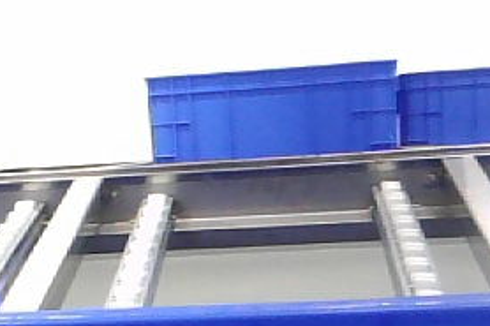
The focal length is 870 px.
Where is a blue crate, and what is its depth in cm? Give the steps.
Location: (305, 108)
Opposite edges: (152, 121), (394, 104)
Size in pixels = sqrt((394 - 152)^2 + (121 - 104)^2) = 243 px
Real size: about 42.0 cm
Distance = focal length * real size / size in pixels = 870 * 42.0 / 243 = 150.4 cm
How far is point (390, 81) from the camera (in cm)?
148.1
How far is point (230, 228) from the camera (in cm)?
114.7
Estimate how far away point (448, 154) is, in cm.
113.8
